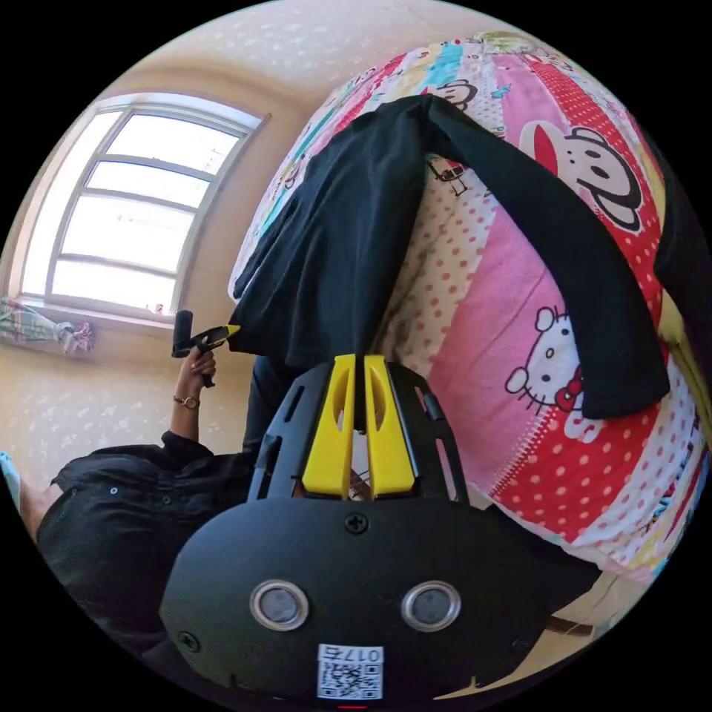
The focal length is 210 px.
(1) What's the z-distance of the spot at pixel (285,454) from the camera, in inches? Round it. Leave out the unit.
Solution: 3
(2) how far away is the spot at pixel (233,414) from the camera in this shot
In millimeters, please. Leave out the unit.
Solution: 1309
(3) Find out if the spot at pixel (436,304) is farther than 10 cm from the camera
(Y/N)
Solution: Y
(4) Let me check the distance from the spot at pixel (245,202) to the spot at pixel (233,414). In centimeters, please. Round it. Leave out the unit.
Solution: 155
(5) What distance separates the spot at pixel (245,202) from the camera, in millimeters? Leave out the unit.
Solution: 1117
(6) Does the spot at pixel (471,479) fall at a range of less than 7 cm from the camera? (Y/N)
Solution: N
